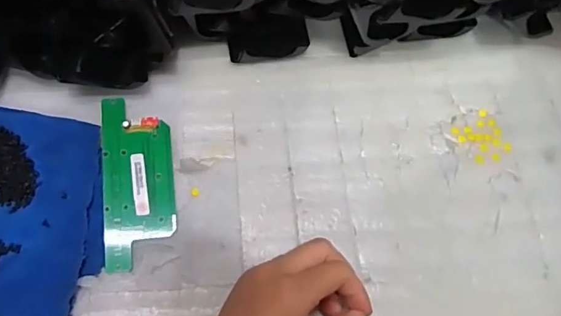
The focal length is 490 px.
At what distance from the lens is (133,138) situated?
38.2 cm

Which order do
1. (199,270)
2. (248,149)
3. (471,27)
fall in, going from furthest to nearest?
(471,27) → (248,149) → (199,270)

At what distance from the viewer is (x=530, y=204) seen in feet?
1.318

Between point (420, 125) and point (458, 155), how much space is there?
3.8 centimetres

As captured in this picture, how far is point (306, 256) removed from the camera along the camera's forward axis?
32.7 centimetres

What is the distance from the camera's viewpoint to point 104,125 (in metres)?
0.384

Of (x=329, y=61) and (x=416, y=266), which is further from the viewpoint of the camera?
(x=329, y=61)

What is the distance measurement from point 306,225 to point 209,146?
0.100 m

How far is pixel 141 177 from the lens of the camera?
376mm

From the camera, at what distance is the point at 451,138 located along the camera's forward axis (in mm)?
419

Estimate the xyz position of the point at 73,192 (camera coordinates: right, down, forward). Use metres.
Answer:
(-0.158, 0.027, 0.364)

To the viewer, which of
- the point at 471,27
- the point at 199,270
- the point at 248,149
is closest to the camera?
the point at 199,270

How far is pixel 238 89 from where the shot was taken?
0.419m

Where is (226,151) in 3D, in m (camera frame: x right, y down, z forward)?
(-0.044, -0.005, 0.398)

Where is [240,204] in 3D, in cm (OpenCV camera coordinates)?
(-3.2, 3.6, 38.2)

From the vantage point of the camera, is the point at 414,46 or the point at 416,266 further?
the point at 414,46

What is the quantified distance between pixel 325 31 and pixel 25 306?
0.332 meters

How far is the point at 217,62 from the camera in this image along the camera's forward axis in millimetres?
426

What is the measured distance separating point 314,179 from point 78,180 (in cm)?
18.5

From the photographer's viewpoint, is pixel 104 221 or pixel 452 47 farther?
pixel 452 47

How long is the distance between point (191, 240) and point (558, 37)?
376 millimetres

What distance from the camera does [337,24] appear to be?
0.453m

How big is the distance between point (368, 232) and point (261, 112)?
129 millimetres
